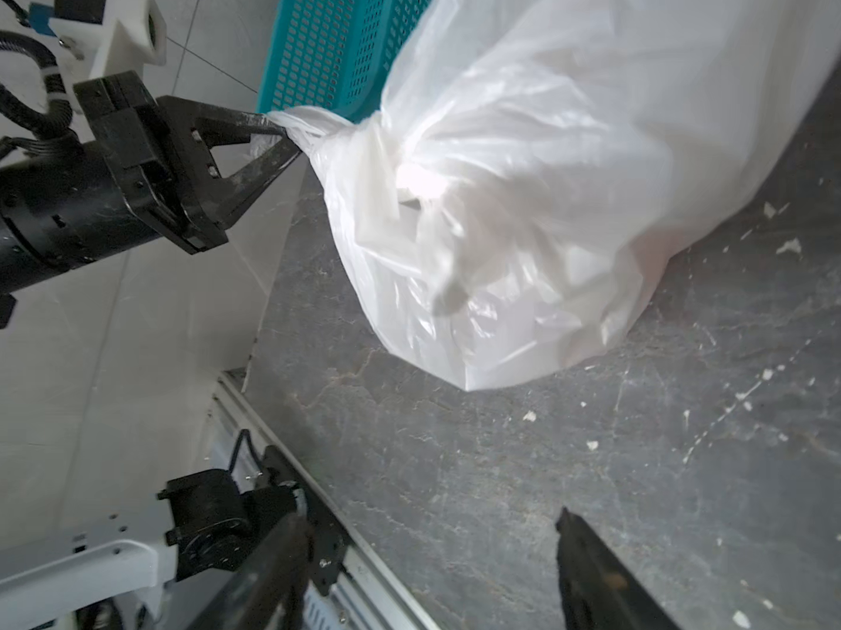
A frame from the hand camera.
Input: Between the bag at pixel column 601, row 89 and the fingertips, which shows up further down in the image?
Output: the fingertips
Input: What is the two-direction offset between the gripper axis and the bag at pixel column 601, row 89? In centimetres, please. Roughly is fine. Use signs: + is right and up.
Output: (+4, +9)
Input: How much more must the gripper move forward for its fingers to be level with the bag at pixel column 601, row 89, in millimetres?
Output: 45
